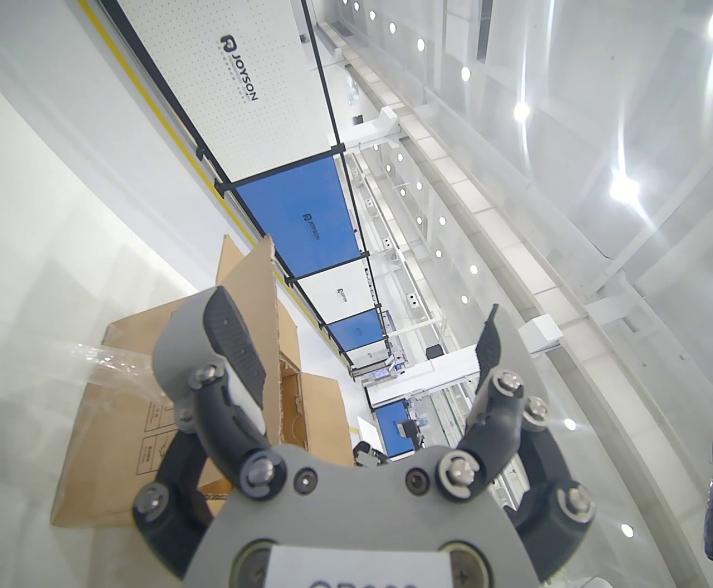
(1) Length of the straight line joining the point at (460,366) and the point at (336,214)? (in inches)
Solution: Roughly 232.9 in.
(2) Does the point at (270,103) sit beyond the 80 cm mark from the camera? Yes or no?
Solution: Yes.
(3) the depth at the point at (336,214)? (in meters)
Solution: Roughly 2.940 m.
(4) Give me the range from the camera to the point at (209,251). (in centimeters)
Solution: Roughly 187.1 cm.
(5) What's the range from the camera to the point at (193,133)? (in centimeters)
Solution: Roughly 196.0 cm.
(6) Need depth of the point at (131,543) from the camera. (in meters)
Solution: Roughly 0.277 m.
